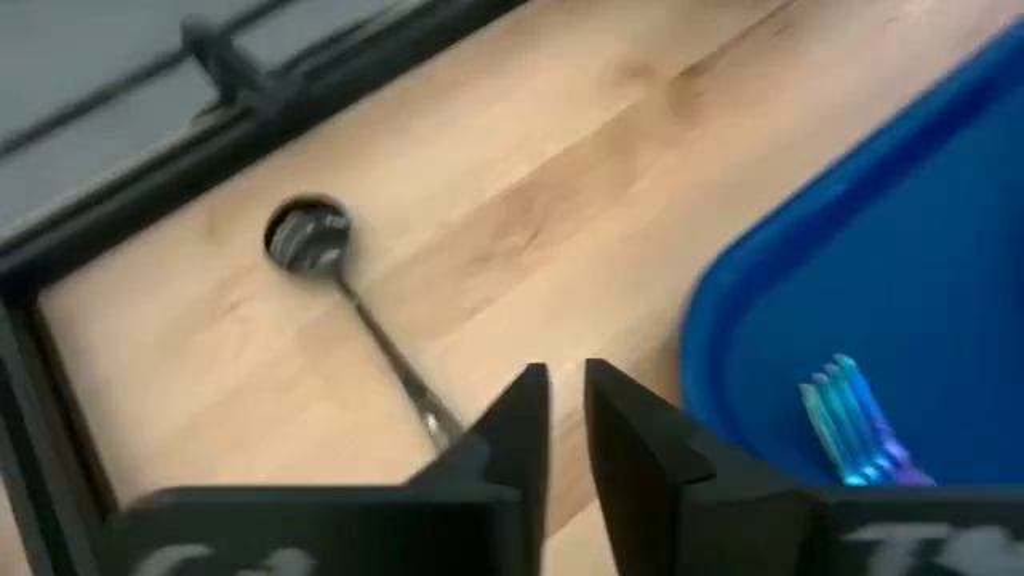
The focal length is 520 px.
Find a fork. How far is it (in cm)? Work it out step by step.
Pixel: (869, 456)
Edge pixels: (829, 457), (886, 419)
Size in pixels = √((886 − 829)² + (457 − 419)²) = 69 px
Actual size ≈ 2.4 cm
Depth = focal length × actual size ÷ size in pixels = 520 × 2.4 ÷ 69 = 18.1 cm
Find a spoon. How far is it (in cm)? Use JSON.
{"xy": [308, 234], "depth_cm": 24.3}
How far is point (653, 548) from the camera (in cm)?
6.7
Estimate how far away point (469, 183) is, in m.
0.255
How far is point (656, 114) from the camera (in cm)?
26.3
